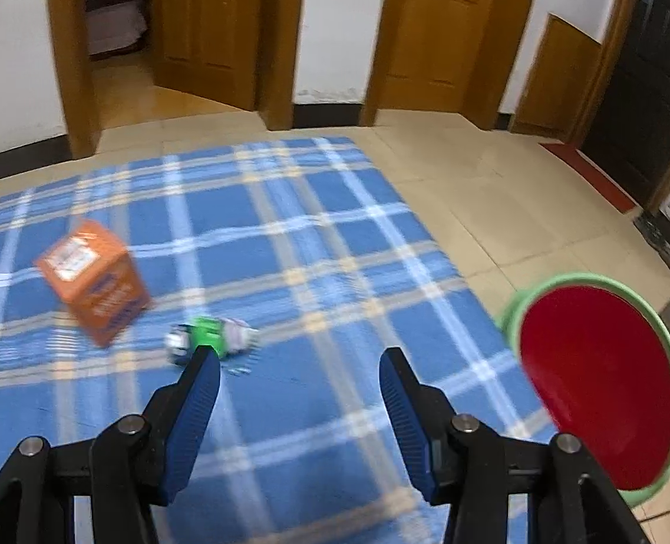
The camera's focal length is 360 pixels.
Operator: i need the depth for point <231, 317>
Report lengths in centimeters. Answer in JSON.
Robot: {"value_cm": 20.7}
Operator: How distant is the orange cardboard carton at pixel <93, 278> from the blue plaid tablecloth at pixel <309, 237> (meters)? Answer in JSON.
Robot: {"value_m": 0.151}
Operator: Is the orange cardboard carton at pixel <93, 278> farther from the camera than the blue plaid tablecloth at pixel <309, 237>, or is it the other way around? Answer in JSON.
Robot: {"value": "blue plaid tablecloth"}
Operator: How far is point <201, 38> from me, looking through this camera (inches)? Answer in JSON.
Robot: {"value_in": 58.0}
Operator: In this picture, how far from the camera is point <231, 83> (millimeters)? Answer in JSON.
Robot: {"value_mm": 1575}
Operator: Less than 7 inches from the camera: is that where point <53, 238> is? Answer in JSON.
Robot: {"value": false}
